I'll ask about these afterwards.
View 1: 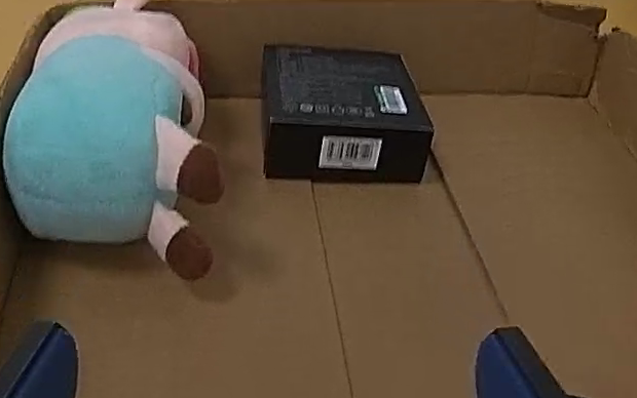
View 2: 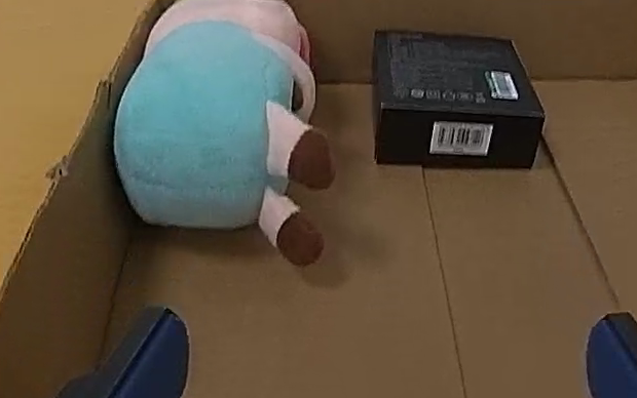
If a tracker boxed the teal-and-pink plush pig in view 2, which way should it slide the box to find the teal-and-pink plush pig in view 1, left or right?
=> left
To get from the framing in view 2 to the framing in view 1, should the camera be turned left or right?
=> right
